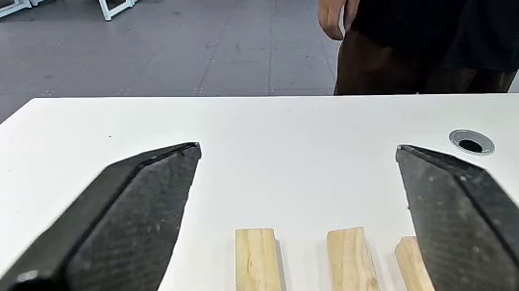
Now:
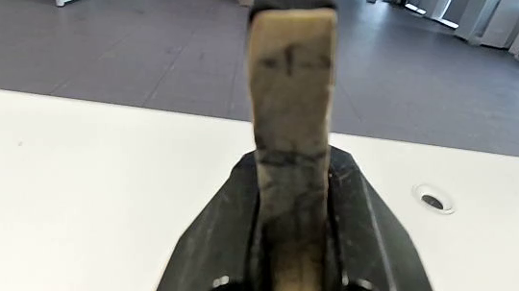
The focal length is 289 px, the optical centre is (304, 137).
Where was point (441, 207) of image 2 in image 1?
[480, 150]
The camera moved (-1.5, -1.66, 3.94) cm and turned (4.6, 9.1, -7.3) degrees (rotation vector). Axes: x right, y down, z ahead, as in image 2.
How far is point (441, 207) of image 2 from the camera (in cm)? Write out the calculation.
Same point in image 1: (480, 150)
Lens distortion: small
Without the rotation = (480, 150) rotated by (-4.6, -9.1, 7.3) degrees = (419, 189)
Shift in x = 419 − 441 = -22 px
Pixels from centre = 419 − 304 = 115 px
Depth = (focal length × move right − pixels from centre × move ahead) ÷ shift = (289 × (-1.5) − 115 × 3.94) ÷ (-22) = (-433.5 − 453.1) ÷ (-22) = -886.6 ÷ (-22) = 40.3 cm
